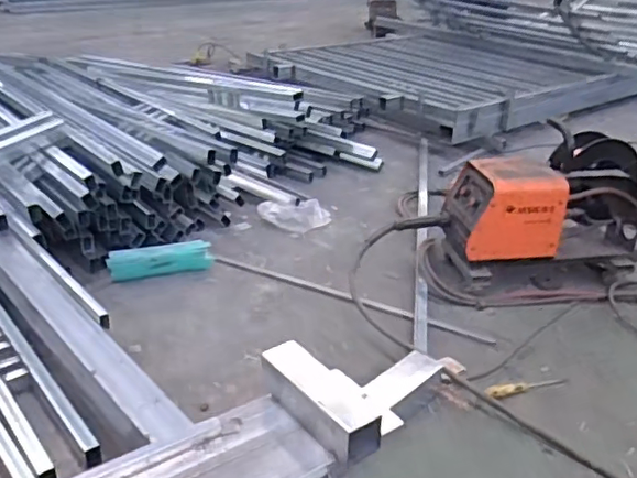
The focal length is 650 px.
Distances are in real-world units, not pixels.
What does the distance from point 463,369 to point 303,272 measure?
559mm

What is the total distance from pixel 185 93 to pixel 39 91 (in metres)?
0.527

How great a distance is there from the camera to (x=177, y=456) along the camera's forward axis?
0.826 m

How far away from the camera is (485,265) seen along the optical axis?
5.410 ft

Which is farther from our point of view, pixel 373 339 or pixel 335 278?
pixel 335 278

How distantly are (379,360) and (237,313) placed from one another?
39.0 cm

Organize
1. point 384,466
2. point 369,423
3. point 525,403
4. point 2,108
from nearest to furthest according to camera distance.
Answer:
point 369,423, point 384,466, point 525,403, point 2,108

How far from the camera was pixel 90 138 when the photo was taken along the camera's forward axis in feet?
5.807

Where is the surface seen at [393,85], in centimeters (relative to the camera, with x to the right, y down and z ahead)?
(30.9, -63.3, 268.5)

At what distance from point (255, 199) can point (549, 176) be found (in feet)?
2.987

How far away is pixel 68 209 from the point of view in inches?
63.08

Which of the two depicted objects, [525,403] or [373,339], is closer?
[525,403]

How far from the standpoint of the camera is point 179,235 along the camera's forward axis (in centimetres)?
186.1

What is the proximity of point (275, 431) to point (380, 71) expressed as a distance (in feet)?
7.384

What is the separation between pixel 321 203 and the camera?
2066mm

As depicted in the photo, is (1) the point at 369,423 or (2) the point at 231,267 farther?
(2) the point at 231,267

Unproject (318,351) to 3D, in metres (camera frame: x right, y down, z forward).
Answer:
(0.000, 0.264, 1.532)

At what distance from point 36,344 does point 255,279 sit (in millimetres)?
575

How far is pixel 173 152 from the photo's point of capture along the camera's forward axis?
1830 millimetres

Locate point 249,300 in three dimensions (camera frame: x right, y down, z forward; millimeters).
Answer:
(-177, 156, 1677)

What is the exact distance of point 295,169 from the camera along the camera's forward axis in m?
2.241

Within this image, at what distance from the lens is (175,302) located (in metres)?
1.636

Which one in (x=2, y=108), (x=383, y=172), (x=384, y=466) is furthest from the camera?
(x=383, y=172)
